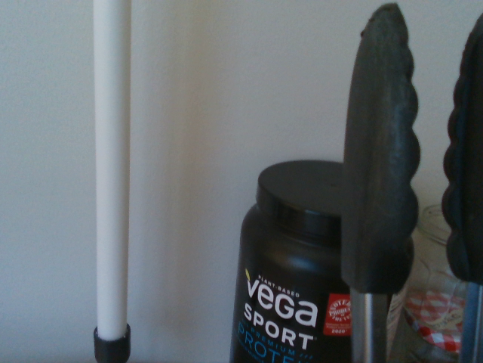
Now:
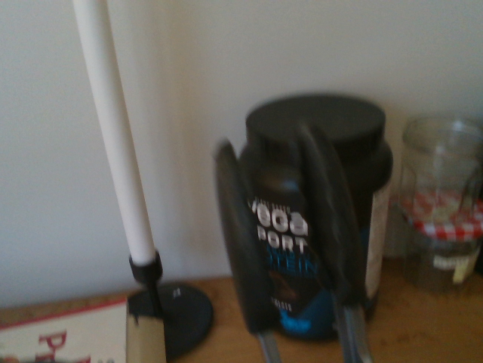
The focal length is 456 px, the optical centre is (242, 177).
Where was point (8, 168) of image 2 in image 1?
out of view
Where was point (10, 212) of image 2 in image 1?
out of view
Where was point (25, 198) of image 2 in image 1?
out of view
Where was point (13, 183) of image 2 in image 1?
out of view
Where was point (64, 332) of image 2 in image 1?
out of view
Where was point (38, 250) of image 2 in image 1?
out of view
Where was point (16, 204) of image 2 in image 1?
out of view
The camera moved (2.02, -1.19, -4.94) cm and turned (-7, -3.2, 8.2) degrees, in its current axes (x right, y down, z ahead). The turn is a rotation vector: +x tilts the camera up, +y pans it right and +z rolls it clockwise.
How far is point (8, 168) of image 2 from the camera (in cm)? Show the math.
Match in image 1: out of view, so can't triangulate
Depth by eye: about 44.4 cm
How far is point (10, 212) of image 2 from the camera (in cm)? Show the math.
Match in image 1: out of view, so can't triangulate
Depth by eye: about 47.0 cm
